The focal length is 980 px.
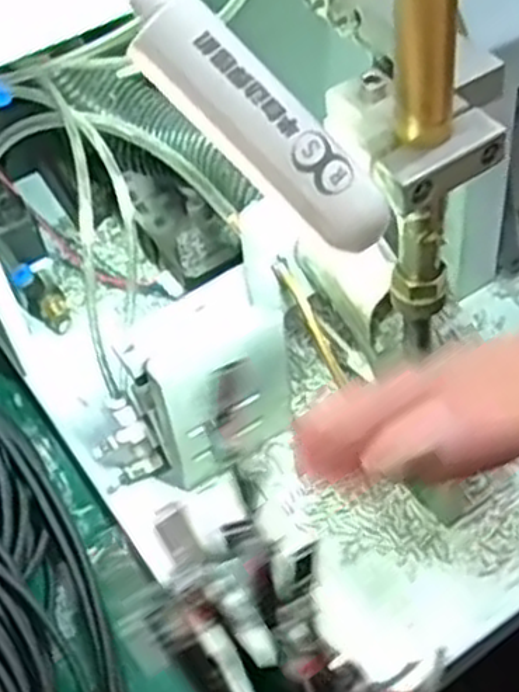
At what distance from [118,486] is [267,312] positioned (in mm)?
118

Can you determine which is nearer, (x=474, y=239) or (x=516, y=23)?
(x=516, y=23)

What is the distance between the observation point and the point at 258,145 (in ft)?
0.842

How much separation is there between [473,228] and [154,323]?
7.05 inches

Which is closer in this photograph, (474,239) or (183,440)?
(183,440)

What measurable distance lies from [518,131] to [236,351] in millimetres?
182

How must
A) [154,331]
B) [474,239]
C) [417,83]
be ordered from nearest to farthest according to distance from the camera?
[417,83] → [154,331] → [474,239]

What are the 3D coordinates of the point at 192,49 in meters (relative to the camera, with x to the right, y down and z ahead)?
(-0.017, -0.075, 0.251)

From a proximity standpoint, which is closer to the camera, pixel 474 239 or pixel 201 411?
pixel 201 411

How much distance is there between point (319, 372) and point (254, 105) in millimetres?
248

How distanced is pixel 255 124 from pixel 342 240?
0.125ft

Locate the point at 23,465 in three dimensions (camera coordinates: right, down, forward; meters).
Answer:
(-0.109, 0.055, 0.461)

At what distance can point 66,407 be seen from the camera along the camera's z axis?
1.644 feet

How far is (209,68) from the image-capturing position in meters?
0.252

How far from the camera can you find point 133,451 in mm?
454

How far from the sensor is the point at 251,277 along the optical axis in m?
0.405

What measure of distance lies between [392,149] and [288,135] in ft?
0.155

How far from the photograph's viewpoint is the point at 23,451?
0.465 metres

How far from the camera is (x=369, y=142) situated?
292mm

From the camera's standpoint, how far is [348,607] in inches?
15.12

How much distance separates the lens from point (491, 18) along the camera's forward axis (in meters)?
0.418

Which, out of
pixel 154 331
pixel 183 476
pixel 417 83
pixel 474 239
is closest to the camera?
pixel 417 83

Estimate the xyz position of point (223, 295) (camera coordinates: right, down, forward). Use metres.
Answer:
(-0.015, -0.021, 0.406)
